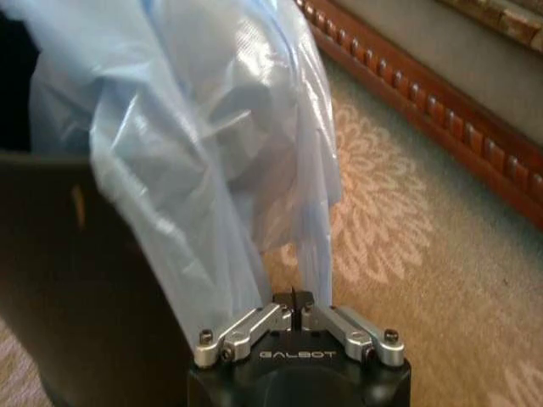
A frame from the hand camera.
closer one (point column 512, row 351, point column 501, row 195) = point column 512, row 351
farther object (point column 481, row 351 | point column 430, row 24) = point column 430, row 24
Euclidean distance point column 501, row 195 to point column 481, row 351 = 21.8 centimeters
